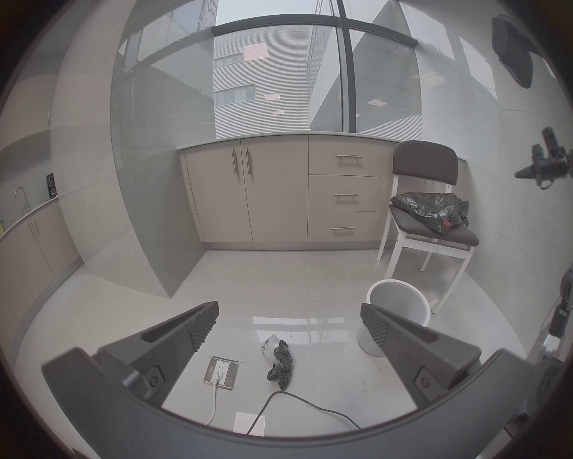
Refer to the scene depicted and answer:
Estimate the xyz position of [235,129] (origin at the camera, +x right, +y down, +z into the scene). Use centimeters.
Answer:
(-45.2, -88.9, 119.5)

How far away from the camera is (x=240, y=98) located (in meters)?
1.066

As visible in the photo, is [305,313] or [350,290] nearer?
[305,313]

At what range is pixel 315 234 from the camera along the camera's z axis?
3.353 ft

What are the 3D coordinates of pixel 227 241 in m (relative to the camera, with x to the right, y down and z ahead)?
(-0.423, 0.091, 1.071)

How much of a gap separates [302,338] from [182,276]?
79.4 cm

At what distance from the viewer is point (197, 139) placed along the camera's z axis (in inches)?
37.37

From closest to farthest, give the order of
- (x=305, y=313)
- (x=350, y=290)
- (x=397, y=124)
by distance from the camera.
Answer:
(x=305, y=313) < (x=350, y=290) < (x=397, y=124)

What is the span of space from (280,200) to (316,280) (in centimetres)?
52.7

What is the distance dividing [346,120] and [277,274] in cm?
130.7

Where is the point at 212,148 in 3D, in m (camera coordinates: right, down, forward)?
(-0.434, -0.467, 0.784)

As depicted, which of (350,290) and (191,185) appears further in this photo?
(191,185)

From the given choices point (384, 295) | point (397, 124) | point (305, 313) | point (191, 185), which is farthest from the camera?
point (397, 124)

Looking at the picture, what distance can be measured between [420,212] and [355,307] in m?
0.534

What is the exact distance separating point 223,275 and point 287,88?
1.542m

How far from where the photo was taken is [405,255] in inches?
39.26

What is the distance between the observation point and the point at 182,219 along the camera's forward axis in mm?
869

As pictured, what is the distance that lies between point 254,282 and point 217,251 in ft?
1.576

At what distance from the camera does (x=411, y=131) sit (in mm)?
1054

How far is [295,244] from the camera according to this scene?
112.6 centimetres

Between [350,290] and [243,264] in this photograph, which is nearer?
[350,290]

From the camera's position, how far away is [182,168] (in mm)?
833

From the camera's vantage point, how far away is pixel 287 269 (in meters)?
0.965
